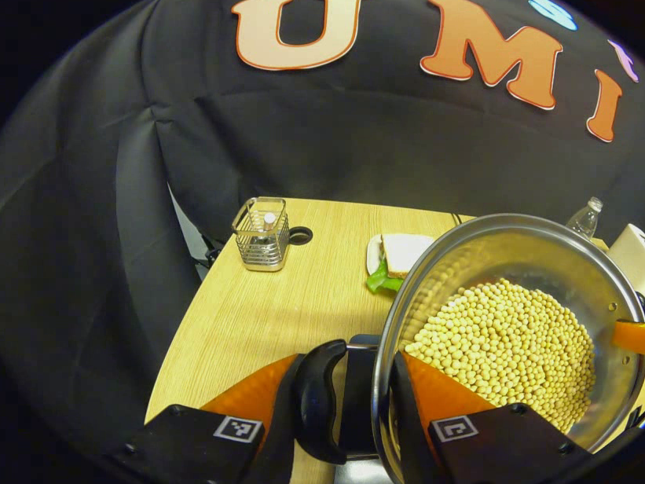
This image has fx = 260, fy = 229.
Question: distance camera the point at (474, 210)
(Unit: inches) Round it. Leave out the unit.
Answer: 24

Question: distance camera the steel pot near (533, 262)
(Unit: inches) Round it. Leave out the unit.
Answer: 7

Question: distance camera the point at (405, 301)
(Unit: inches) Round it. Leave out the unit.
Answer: 5

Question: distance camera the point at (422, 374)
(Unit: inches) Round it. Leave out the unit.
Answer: 4

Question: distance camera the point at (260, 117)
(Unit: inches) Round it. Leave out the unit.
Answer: 22

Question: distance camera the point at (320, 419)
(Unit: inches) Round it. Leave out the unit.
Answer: 3

